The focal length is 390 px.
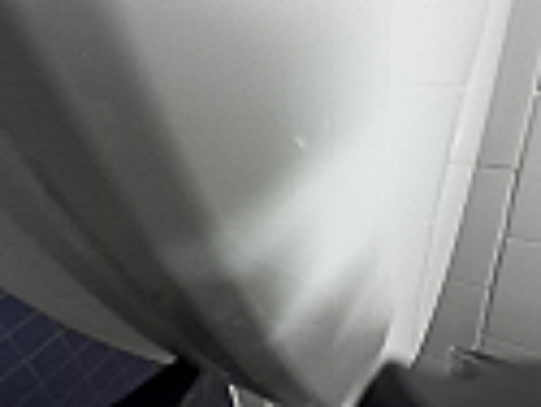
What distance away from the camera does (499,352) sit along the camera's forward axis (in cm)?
49.6

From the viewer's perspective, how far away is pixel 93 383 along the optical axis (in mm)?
598

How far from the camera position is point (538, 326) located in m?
0.452

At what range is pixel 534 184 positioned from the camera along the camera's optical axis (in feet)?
1.266

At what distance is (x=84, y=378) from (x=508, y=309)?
59.7cm

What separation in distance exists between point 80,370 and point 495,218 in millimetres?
598

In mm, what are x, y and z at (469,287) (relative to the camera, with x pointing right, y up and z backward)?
(242, -103, -479)

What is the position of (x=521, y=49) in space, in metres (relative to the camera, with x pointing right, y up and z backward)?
(0.216, 0.132, -0.344)

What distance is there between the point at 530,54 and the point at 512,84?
2.7 cm

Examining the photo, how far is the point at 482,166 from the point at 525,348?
0.242m

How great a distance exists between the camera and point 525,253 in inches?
16.59

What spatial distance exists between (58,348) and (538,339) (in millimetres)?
623

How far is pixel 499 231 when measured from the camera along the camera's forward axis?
0.424m

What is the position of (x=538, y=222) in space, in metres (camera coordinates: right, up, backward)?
(0.271, -0.020, -0.400)

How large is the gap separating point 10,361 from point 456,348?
59.0cm

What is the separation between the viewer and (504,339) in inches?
19.11

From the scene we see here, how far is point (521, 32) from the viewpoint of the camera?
339 mm

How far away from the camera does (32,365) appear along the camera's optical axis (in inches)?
20.06
